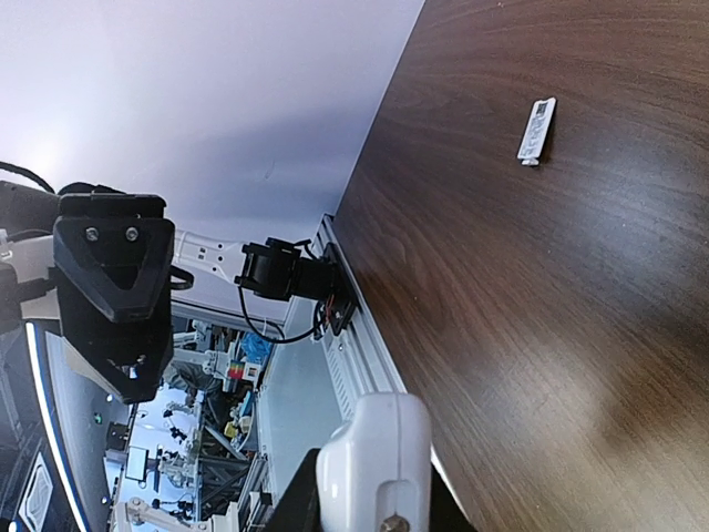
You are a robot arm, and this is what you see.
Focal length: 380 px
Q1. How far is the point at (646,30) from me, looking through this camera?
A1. 17.0 cm

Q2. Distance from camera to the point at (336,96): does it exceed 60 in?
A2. no

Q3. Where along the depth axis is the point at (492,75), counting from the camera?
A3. 33.8 cm

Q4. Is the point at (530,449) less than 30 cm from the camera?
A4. yes

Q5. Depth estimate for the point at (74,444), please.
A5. 359.0 cm

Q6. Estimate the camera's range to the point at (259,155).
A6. 67.2 cm

